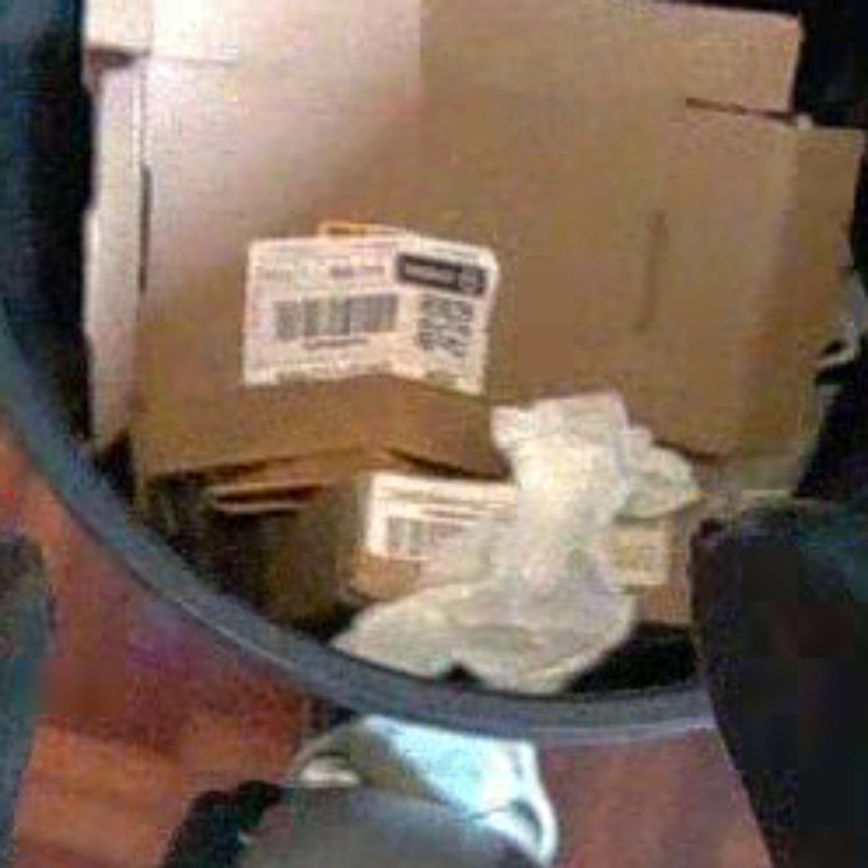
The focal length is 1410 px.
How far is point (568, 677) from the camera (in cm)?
37.1
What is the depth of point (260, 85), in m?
0.417
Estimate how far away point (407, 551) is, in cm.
38.4
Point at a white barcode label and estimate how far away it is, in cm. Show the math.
Location: (400, 306)
Edges: (245, 304), (486, 315)
Size in pixels = √((486 - 245)² + (315 - 304)²) = 241 px
Real size ≈ 7.4 cm
Distance = focal length · real size / size in pixels = 1410 · 7.4 / 241 = 43.3 cm
